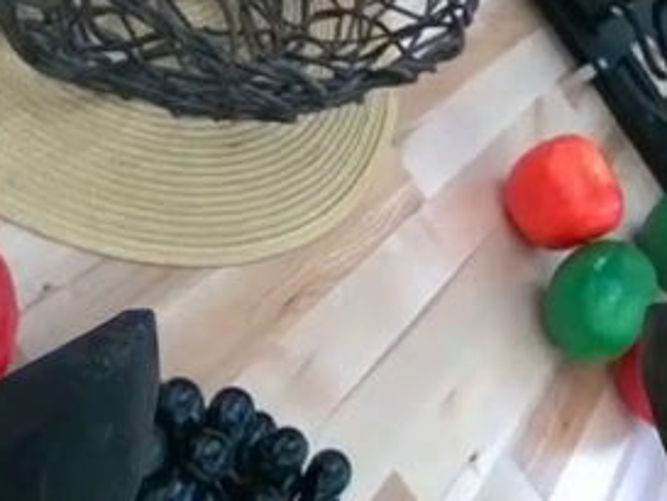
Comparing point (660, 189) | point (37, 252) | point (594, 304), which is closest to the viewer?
point (37, 252)

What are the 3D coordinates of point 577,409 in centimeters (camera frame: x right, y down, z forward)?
(15.9, 10.3, 52.2)

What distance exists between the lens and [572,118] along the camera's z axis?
2.189ft

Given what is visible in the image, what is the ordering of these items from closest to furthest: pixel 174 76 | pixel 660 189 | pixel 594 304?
pixel 174 76 < pixel 594 304 < pixel 660 189

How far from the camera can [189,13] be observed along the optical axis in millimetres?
419

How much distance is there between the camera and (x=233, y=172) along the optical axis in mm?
400

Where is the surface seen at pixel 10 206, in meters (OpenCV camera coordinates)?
(-0.132, -0.018, 0.321)

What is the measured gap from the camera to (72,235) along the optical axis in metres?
0.334

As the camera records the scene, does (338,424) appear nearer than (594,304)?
Yes

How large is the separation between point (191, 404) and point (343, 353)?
0.135m

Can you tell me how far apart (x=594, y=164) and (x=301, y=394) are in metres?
0.260

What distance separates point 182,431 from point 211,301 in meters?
0.095

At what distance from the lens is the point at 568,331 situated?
0.502m

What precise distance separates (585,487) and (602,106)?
1.177 feet

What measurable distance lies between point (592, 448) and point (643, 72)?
390 millimetres

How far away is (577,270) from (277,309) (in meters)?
0.214

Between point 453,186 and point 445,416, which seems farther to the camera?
point 453,186

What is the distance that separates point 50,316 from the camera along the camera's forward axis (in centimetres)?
31.7

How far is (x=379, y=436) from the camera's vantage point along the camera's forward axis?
0.406 metres

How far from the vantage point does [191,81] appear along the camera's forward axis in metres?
0.294

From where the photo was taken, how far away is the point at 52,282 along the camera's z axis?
12.70 inches

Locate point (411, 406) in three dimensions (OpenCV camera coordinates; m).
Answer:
(0.042, 0.083, 0.427)
